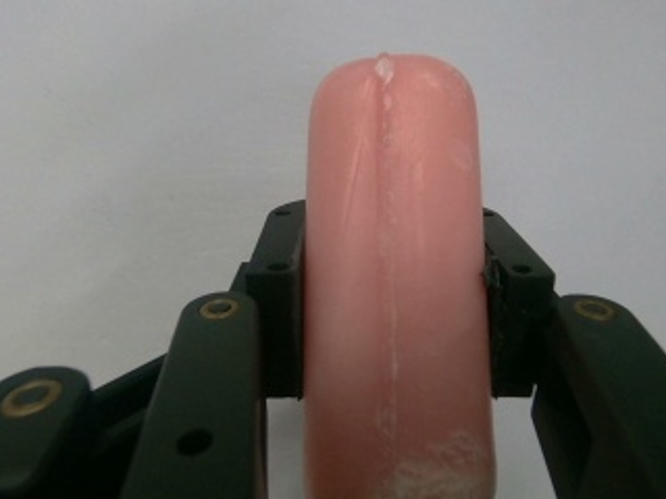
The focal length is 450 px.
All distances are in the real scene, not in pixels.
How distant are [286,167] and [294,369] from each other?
0.086m

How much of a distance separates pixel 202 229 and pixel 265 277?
0.243ft

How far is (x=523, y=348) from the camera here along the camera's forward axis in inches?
3.03

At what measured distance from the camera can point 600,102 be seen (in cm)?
16.3

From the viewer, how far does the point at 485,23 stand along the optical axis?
16.8 cm

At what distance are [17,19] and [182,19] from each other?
0.055m

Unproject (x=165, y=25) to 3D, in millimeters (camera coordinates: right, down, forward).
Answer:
(-59, -79, 161)

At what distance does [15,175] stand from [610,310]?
167mm

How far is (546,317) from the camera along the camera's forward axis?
0.075 meters

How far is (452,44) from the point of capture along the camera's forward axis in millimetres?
165

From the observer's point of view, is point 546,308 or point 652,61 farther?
point 652,61

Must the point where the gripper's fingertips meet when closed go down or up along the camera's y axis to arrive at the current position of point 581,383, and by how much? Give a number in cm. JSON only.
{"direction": "down", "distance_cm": 2.3}

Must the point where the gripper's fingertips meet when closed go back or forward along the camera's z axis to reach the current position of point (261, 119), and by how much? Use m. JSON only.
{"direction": "forward", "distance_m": 0.047}

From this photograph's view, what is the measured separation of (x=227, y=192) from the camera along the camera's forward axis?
0.148 metres

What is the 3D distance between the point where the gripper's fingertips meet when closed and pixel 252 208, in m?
0.054

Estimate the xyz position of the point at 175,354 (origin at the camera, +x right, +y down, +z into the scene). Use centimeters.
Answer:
(-2.2, 1.5, 6.6)

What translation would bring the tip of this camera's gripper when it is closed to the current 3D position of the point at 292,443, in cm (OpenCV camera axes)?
(-2.1, 6.0, 2.2)

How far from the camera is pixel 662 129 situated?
162mm

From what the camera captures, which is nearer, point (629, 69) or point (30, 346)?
point (30, 346)

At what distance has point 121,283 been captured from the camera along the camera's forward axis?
140 millimetres

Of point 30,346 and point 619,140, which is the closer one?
point 30,346

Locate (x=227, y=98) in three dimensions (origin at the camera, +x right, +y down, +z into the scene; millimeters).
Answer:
(-36, -52, 156)

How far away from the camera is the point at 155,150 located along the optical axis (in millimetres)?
150

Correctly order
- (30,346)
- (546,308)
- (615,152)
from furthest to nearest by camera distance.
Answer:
1. (615,152)
2. (30,346)
3. (546,308)

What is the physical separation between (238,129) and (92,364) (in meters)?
0.085

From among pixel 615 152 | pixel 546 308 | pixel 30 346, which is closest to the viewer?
pixel 546 308

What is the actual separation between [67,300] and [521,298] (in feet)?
0.420
